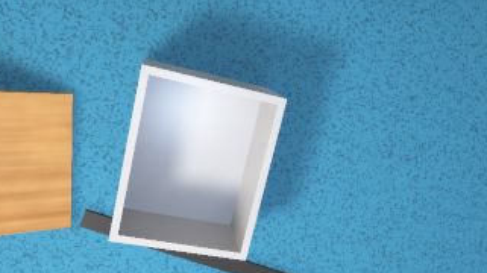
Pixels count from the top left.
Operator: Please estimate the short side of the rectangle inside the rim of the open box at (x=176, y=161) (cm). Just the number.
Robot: 8.5
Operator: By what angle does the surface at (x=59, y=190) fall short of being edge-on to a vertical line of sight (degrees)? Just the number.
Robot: 66
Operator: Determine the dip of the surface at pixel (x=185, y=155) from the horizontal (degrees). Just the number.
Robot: 0
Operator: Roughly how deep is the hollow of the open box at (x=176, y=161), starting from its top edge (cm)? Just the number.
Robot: 5.4
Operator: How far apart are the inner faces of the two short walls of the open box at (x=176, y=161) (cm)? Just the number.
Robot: 10.8
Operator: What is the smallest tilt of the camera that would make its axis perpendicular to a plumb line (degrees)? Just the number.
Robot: 75
